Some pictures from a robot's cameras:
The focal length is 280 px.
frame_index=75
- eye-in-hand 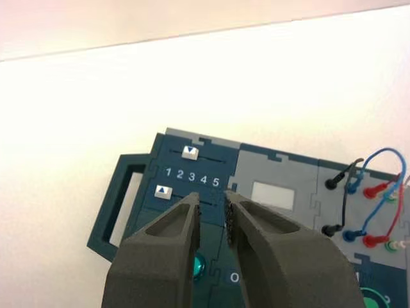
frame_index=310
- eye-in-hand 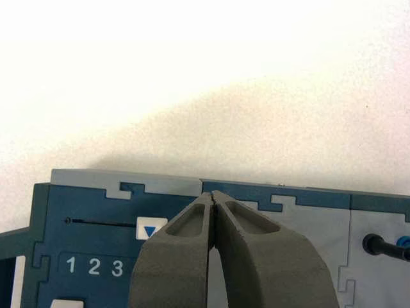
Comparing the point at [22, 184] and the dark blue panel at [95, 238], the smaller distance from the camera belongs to the dark blue panel at [95, 238].
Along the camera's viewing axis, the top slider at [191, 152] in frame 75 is three hundred forty-five millimetres out.
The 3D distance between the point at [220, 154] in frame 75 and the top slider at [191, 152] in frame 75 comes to thirty-seven millimetres.
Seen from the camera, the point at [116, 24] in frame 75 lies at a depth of four hundred ninety-four millimetres.
